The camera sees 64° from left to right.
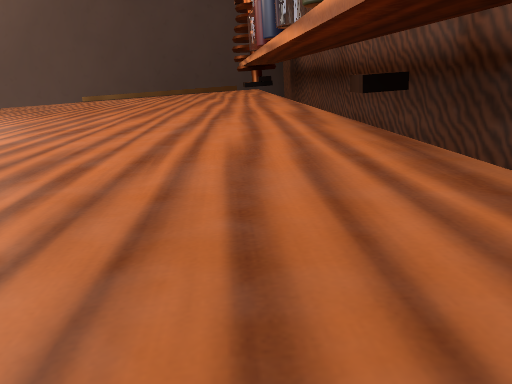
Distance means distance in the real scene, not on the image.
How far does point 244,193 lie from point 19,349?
16.1 centimetres

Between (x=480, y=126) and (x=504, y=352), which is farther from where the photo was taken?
(x=480, y=126)

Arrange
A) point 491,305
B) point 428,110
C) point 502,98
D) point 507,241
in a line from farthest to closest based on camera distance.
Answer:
point 428,110, point 502,98, point 507,241, point 491,305

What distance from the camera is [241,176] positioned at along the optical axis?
30.6cm

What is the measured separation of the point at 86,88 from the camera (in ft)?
10.068

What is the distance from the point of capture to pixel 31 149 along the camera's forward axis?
1.732ft

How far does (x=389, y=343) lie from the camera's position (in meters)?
0.111

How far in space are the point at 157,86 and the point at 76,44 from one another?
2.095 ft

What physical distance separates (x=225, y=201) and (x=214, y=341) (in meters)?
0.136

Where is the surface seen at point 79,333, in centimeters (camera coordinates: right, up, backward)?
(-5.4, -4.4, -12.5)

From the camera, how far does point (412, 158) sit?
12.75 inches

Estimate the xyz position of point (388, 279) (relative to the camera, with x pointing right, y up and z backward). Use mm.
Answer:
(47, -31, -144)

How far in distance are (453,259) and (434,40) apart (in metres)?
0.907

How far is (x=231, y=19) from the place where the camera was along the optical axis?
302.3 centimetres

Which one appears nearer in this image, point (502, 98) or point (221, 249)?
point (221, 249)

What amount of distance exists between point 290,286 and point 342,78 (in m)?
1.606

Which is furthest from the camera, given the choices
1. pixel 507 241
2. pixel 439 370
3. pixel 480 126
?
pixel 480 126

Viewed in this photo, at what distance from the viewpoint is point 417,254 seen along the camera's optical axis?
0.161m

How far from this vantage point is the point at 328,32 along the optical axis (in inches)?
25.99

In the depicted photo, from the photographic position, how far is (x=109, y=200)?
0.268m

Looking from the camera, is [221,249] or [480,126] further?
[480,126]

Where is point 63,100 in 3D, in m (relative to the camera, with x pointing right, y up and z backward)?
(-1.455, 0.691, -3.078)
